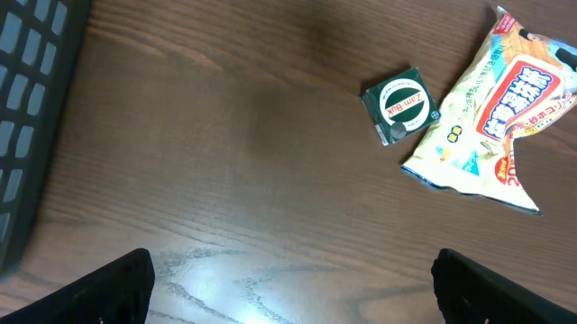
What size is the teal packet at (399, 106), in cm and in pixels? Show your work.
Physical size ≈ 6.5 cm
Edge pixels: (373, 120), (428, 92)
Apparent size = √((428 - 373)² + (120 - 92)²) = 62 px
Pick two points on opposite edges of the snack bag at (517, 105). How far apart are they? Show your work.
Physical size ≈ 17.1 cm
Edge pixels: (469, 194), (553, 40)
Apparent size = √((553 - 469)² + (194 - 40)²) = 175 px
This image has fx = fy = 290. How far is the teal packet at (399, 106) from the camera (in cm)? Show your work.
Distance from the camera = focal length · physical size / apparent size = 290 · 6.5 / 62 = 30.4 cm
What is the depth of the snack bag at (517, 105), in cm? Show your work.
Distance from the camera = focal length · physical size / apparent size = 290 · 17.1 / 175 = 28.3 cm
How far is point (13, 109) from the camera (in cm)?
21.5
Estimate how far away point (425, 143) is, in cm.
31.5
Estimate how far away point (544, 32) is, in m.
0.364
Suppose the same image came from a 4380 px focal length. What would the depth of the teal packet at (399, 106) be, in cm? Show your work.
Distance from the camera = focal length · physical size / apparent size = 4380 · 6.5 / 62 = 459.2 cm
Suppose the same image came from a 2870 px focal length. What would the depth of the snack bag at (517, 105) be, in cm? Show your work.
Distance from the camera = focal length · physical size / apparent size = 2870 · 17.1 / 175 = 280.4 cm
